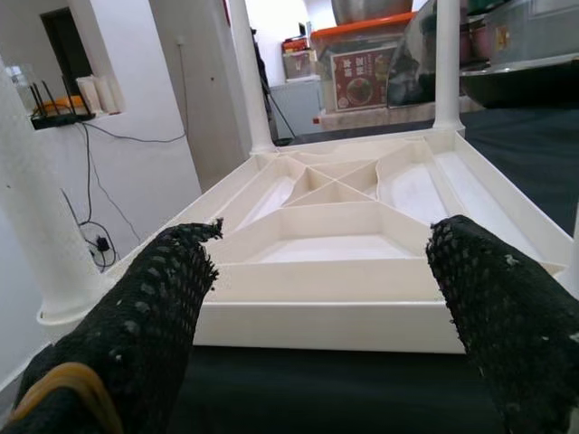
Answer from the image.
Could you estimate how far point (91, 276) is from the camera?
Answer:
25 centimeters
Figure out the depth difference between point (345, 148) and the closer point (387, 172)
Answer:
11 centimeters
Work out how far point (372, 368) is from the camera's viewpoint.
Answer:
19 centimeters
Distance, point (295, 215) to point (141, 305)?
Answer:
27 centimeters
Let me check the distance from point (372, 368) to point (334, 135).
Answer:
68 centimeters
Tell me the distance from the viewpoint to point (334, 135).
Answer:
81 centimeters
